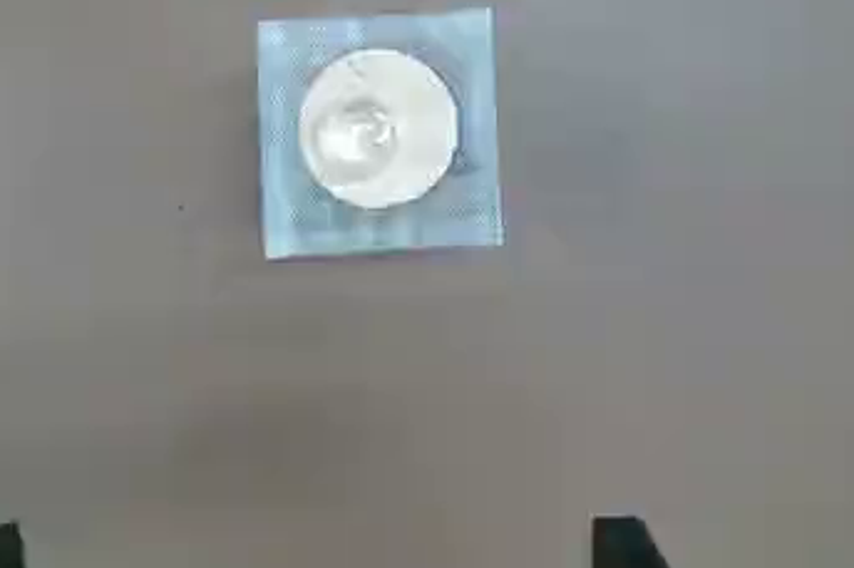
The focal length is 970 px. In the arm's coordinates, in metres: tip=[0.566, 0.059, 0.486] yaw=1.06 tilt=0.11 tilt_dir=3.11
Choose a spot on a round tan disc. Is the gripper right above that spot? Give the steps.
Round tan disc: pixel (381, 125)
Going straight down, the gripper lands at: (399, 260)
Offset right in the image ≈ -0.005 m
Offset up in the image ≈ 0.082 m
Image right, in the arm's axes = (cos(yaw), sin(yaw)) = (cos(1.06), sin(1.06)) = (0.489, 0.872)
Image up, in the arm's axes = (-sin(yaw), cos(yaw)) = (-0.872, 0.489)
Move = offset right × image right + offset up × image up = -0.005 × (0.489, 0.872) + 0.082 × (-0.872, 0.489) = (-0.074, 0.036) m
New position = tip + move = (0.566, 0.059) + (-0.074, 0.036) = (0.492, 0.095) m
Length of the move = √((-0.074)² + 0.036²) = 0.082 m
Lined up (within 0.02 m)? 0.082 ≥ 0.02, so no
